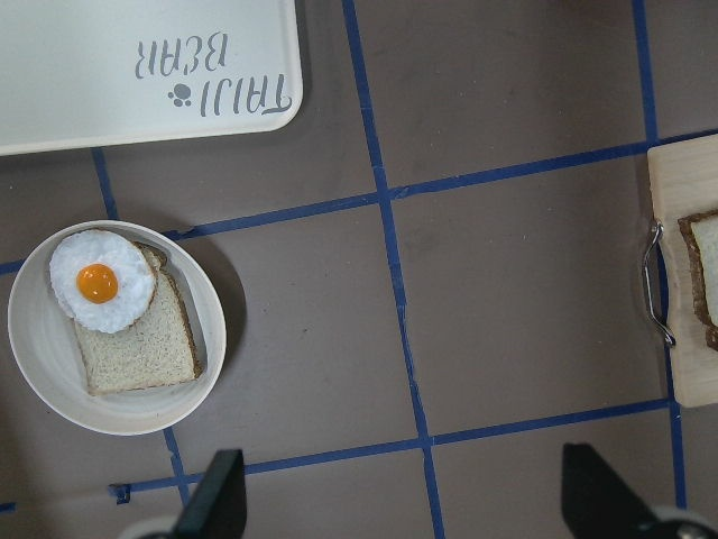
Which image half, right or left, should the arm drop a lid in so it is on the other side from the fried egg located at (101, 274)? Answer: Right.
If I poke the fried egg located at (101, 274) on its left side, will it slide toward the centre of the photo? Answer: Yes.
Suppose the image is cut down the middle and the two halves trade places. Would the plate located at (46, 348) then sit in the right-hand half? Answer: Yes.
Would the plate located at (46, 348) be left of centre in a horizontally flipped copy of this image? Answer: No.
